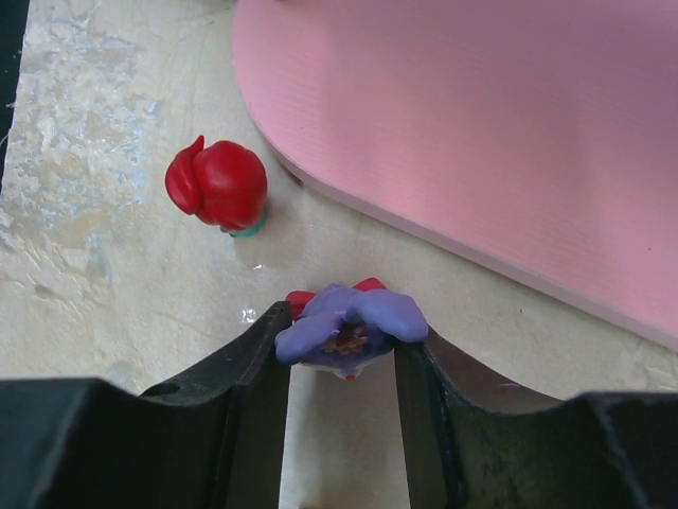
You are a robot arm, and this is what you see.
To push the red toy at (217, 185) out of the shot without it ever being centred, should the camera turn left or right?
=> right
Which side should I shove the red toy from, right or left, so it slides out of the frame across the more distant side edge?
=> left
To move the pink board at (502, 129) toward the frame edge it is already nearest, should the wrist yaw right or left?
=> left
